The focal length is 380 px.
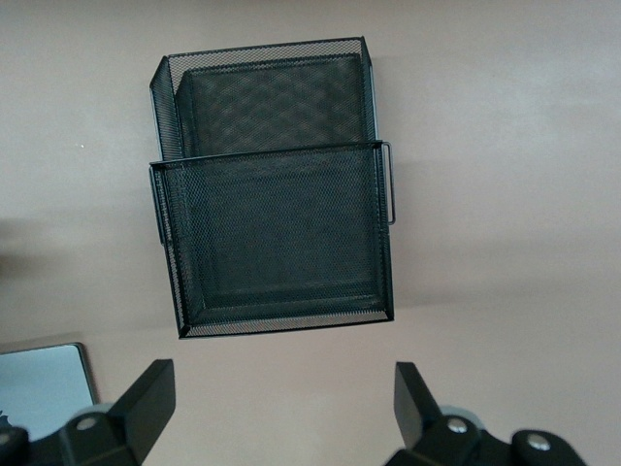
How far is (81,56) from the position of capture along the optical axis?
1.714ft

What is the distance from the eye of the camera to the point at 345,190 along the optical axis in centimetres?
54.2

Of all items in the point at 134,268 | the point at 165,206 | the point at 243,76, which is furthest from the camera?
the point at 134,268

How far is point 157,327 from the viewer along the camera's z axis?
0.58m

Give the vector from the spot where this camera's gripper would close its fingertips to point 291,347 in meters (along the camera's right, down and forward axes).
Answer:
(-0.023, 0.117, 0.424)

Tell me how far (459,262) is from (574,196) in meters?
0.19

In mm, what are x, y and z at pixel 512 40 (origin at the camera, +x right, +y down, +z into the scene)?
(278, -270, 517)

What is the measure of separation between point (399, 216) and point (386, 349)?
0.21m

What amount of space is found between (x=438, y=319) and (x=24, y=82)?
27.48 inches

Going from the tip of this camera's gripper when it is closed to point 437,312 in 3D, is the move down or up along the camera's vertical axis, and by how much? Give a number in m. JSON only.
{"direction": "down", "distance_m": 0.060}

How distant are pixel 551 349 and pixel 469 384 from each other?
0.459 ft

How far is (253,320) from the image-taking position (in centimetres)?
44.4

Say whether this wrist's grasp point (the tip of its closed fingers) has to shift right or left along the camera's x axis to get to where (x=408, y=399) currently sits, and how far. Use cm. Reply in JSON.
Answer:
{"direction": "right", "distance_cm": 4.3}

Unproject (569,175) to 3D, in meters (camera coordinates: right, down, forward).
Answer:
(0.375, -0.087, 0.545)

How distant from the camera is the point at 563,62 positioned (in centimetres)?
52.1

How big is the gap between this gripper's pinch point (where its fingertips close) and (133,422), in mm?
66

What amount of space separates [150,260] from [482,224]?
19.75 inches

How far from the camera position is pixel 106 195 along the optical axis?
552mm

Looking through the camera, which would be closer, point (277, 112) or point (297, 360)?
point (277, 112)

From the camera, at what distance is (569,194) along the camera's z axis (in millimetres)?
549

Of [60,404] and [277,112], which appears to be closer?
[277,112]

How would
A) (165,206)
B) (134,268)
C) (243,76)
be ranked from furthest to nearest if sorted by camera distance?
(134,268) > (243,76) > (165,206)

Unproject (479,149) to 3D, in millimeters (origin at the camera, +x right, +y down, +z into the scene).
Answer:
(241, -124, 540)

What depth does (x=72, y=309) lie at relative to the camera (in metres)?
0.58

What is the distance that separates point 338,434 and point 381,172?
1.459ft

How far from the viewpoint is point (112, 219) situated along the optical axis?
1.830 feet

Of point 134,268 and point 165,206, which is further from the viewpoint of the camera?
point 134,268
